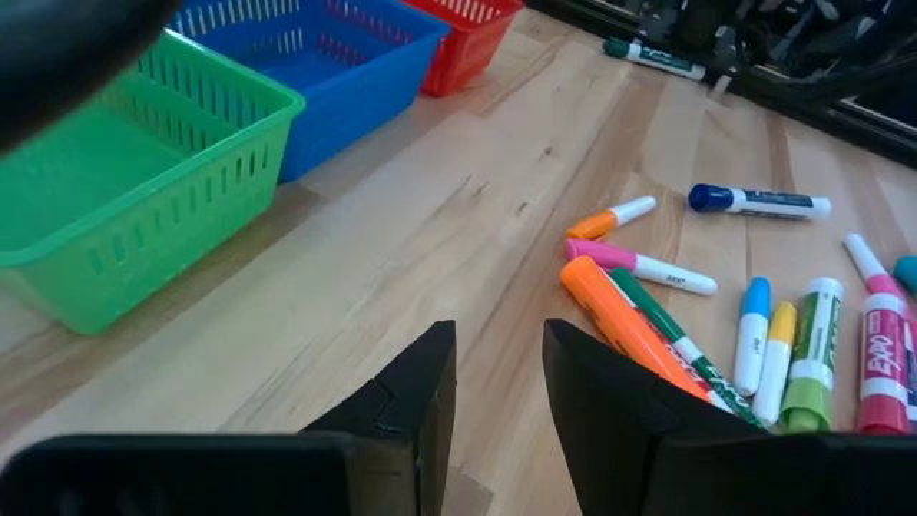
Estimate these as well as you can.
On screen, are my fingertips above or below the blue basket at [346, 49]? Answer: below
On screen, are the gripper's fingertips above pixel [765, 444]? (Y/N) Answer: Y
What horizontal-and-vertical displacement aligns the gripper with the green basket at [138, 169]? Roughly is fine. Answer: 6 inches to the left / 1 inch up
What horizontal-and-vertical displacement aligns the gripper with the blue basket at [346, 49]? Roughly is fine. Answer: 4 inches to the left / 3 inches up
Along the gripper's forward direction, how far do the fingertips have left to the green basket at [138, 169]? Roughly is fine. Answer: 4 inches
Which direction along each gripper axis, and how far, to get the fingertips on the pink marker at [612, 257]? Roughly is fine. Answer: 3 inches to the right / 1 inch down / 5 inches forward
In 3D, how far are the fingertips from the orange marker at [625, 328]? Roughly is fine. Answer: 4 inches
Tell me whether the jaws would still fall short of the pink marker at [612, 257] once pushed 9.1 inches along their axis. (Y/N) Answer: N
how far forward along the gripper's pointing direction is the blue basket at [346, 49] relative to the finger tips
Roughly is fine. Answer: 10 inches
